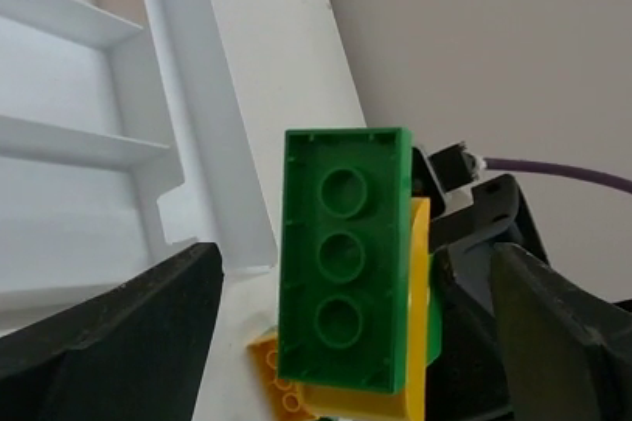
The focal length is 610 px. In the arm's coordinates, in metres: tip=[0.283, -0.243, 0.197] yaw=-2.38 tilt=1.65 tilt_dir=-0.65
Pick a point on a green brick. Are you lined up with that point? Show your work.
Green brick: at (347, 176)
Spot straight below the gripper: (362, 254)
Gap right in the picture ≈ -0.014 m
Gap up in the picture ≈ 0.015 m
Picture right, in the arm's axes = (cos(yaw), sin(yaw)) = (cos(-2.38), sin(-2.38)) = (-0.724, -0.690)
Picture up, in the arm's axes = (-sin(yaw), cos(yaw)) = (0.690, -0.724)
Move = gap right * picture right + gap up * picture up = -0.014 * (-0.724, -0.690) + 0.015 * (0.690, -0.724) = (0.020, -0.001) m
Target = tip + move = (0.283, -0.243) + (0.020, -0.001) = (0.303, -0.244) m
Distance to move = sqrt(0.020^2 + (-0.001)^2) = 0.02002 m
Lined up (within 0.02 m)? 0.02002 >= 0.02, so no
